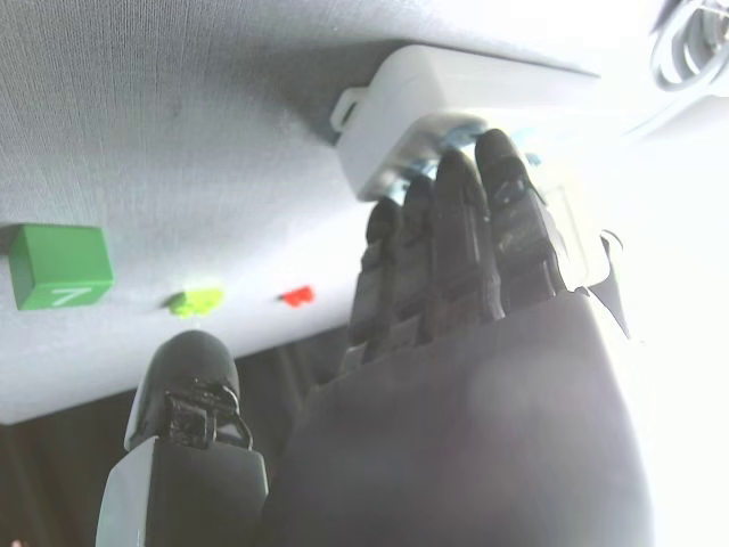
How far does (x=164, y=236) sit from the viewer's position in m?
0.21

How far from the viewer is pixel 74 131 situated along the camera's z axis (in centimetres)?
12.4

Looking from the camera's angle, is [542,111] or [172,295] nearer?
[542,111]

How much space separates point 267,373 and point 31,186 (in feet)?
2.43

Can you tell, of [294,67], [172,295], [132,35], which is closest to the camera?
[132,35]

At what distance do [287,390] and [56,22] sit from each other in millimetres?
829

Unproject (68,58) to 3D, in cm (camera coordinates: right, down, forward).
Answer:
(-8.9, -6.5, 10.1)

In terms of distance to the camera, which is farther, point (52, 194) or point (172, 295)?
point (172, 295)

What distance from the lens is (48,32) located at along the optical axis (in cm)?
9.3

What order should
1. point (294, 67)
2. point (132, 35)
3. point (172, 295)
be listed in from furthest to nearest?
point (172, 295) → point (294, 67) → point (132, 35)

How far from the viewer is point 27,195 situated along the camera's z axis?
0.14 metres

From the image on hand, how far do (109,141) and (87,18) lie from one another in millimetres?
49

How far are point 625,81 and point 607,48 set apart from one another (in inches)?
2.12

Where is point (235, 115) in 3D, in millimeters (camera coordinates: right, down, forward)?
(-61, -69, 147)

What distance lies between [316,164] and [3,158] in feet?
0.40

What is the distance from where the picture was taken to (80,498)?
0.60m

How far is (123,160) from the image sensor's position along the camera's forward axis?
145mm

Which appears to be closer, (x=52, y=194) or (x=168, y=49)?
(x=168, y=49)

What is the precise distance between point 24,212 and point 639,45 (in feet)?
1.02

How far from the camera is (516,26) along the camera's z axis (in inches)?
6.31

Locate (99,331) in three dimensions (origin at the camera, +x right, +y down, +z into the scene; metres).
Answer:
(-0.245, 0.034, 0.315)

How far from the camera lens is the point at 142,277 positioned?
9.84 inches

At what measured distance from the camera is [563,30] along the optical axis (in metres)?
0.17
